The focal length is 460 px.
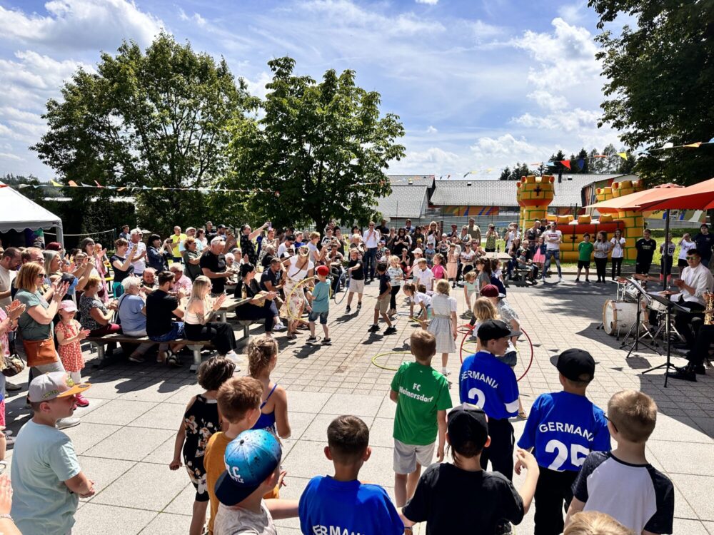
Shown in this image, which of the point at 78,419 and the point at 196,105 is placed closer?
the point at 78,419

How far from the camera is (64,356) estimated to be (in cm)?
641

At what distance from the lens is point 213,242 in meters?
9.77

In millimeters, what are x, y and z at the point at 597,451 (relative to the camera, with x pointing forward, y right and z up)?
(2770, 1448, -1109)

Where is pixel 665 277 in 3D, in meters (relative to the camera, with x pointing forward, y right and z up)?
(11.92, 7.97, -0.25)

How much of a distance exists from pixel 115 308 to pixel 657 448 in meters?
9.15

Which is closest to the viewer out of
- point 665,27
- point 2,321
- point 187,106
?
point 2,321

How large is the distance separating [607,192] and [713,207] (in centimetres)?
2061

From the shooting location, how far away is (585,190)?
6844 centimetres

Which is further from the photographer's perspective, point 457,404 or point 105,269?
point 105,269

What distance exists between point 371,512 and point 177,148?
108 ft

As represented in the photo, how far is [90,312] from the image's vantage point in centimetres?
803

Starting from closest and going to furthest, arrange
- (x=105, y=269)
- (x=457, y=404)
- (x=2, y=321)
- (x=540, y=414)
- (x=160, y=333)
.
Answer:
1. (x=540, y=414)
2. (x=2, y=321)
3. (x=457, y=404)
4. (x=160, y=333)
5. (x=105, y=269)

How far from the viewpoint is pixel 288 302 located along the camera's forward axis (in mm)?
10062

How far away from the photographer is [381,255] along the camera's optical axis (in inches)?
730

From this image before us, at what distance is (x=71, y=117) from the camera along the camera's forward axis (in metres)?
30.8

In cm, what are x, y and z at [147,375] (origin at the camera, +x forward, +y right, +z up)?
(777, -354, -182)

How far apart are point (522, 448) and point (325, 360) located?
5.73 meters

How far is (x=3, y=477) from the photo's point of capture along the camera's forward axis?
2244 mm

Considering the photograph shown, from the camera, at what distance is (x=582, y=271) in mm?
20781

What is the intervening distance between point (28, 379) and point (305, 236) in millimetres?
11401

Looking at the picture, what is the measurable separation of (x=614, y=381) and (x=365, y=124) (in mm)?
17456

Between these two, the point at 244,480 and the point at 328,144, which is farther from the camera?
the point at 328,144
